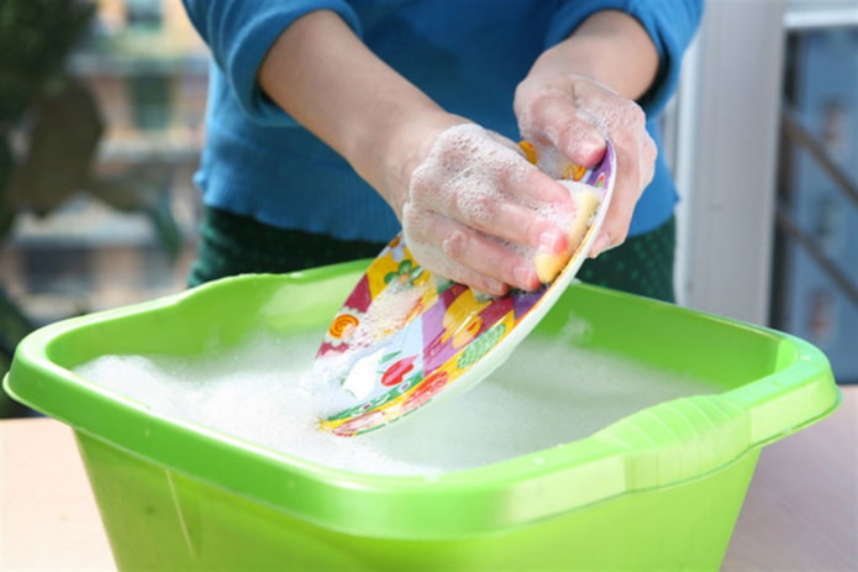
Query: The decorated plate @ [437, 324] vs the spot at pixel [229, 227], which is nearer the lens?
Result: The decorated plate @ [437, 324].
Query: Which lies at a shorter distance from the camera: the spot at pixel [831, 440] or the yellow sponge @ [573, 237]?
Result: The yellow sponge @ [573, 237].
Query: Tell me how far into the scene the spot at pixel [590, 94] sits, measured from the camera. Report lengths in centimetres.
Result: 89.2 centimeters.
Query: what depth is the spot at pixel [547, 141] at
Report lengths in centimetres.
Result: 91.1 centimeters.
